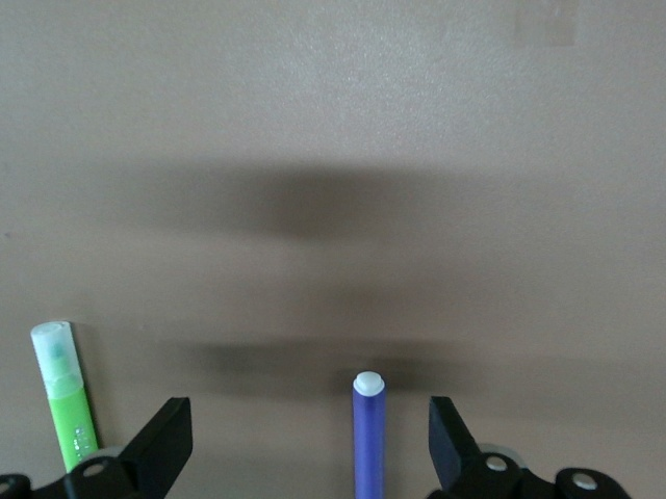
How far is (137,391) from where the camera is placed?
0.207 meters

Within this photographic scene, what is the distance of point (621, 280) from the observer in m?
0.181

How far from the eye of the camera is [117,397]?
20.9 centimetres

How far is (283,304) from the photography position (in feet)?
0.624

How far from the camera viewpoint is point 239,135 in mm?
169

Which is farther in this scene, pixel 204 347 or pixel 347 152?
pixel 204 347

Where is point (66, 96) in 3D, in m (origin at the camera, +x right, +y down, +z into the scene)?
(-0.113, -0.066, 0.166)

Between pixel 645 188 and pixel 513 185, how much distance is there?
0.056 meters

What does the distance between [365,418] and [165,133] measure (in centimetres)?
16.0

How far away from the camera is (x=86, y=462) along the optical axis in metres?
0.104

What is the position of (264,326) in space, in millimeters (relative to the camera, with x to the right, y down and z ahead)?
(-34, 35, 194)

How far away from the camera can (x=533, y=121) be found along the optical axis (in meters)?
0.163

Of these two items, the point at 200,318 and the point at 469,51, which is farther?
the point at 200,318

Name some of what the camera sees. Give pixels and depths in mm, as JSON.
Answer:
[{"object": "purple pen", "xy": [369, 436], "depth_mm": 201}, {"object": "green pen", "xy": [63, 394], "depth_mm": 198}]

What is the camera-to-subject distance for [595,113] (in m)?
0.161

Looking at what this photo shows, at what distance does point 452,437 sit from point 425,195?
0.316ft

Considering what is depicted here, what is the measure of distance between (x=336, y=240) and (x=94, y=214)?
110 millimetres

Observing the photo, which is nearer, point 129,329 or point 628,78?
point 628,78
